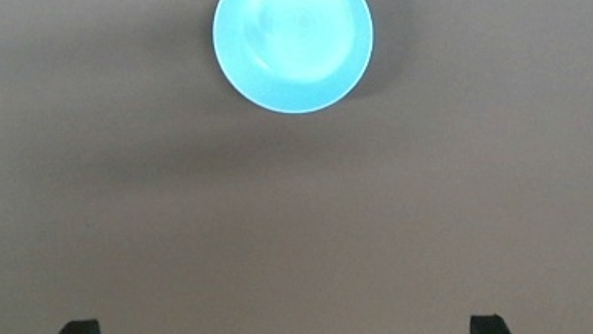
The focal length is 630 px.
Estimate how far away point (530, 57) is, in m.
0.515
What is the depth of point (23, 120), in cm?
54.4
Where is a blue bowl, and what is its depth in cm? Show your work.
Position in the image: (294, 29)
Endpoints: (213, 33), (373, 33)
Span in the image = 373 − 213 = 160 px
Actual span ≈ 12.6 cm
Distance = focal length × actual span / span in the image = 630 × 12.6 / 160 = 49.6 cm
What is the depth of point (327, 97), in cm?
49.7
